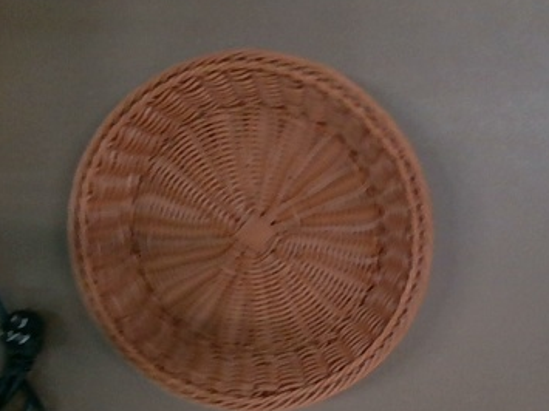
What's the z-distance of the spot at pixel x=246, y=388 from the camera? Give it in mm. About 504 millimeters
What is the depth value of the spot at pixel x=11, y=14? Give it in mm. About 550 millimeters
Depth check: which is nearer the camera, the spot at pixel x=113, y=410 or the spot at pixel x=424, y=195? The spot at pixel x=424, y=195
